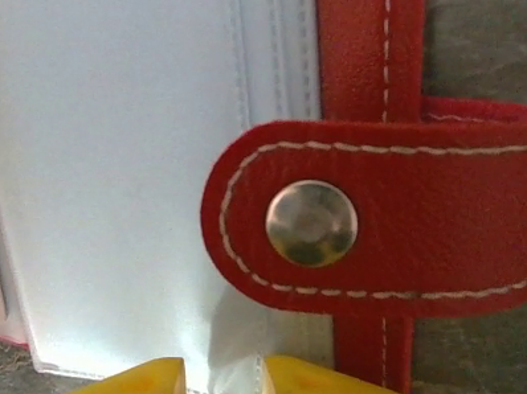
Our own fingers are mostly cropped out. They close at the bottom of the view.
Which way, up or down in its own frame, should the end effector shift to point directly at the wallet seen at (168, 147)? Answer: The gripper should go up.
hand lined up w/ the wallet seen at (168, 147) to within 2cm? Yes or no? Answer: No.
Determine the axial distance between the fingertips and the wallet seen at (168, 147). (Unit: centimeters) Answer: The wallet seen at (168, 147): 1.0cm.
